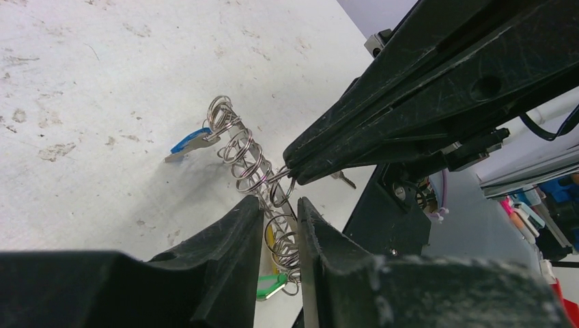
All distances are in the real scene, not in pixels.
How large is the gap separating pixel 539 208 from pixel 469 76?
111.3 cm

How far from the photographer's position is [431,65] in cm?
11.2

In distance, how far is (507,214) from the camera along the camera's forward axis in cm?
77.8

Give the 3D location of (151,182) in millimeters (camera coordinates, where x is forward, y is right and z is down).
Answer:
(235, -109, 12)

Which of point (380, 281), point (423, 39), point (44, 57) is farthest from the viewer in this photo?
point (44, 57)

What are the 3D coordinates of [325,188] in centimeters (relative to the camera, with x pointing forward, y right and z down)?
(36.4, 4.6, 2.6)

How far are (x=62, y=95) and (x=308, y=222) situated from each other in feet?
0.737

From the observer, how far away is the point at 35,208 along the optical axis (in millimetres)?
183

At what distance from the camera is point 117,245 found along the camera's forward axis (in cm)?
20.2

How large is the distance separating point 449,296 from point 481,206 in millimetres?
780

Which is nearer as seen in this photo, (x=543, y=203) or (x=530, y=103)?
(x=530, y=103)

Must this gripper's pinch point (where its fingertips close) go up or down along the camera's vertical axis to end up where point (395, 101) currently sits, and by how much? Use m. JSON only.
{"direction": "up", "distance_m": 0.043}

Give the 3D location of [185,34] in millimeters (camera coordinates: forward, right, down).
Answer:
(326, -114, -148)

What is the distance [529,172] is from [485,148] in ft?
1.332

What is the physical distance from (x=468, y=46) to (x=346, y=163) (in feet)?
0.207

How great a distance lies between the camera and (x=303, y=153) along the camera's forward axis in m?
0.129

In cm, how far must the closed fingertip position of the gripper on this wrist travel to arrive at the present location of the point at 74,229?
14.2

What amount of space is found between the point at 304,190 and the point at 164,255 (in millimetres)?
270

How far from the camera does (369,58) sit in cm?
63.3

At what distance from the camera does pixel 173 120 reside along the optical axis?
27.1 centimetres

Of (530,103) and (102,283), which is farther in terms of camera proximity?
(530,103)

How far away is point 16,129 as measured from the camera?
194mm

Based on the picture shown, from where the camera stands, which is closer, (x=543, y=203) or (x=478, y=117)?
(x=478, y=117)

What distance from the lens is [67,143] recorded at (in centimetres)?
20.9

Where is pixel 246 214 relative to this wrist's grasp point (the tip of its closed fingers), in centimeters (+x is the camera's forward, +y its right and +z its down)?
(-3.8, -1.1, 0.1)

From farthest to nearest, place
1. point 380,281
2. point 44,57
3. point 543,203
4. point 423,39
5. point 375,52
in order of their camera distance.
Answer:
point 543,203
point 44,57
point 375,52
point 423,39
point 380,281

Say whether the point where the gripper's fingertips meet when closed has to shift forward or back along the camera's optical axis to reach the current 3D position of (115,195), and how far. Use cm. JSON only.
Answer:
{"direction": "forward", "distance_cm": 6.5}
